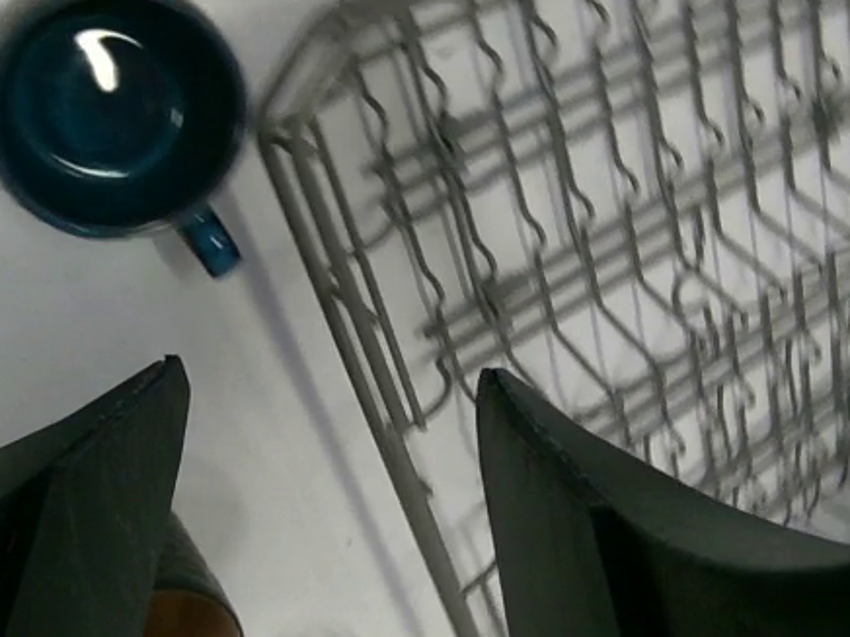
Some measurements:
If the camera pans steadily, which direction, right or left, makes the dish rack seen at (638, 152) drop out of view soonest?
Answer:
left
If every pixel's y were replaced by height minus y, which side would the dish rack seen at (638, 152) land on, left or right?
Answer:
right
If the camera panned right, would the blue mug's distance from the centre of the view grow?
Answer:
yes
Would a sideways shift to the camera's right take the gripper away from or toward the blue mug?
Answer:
away from
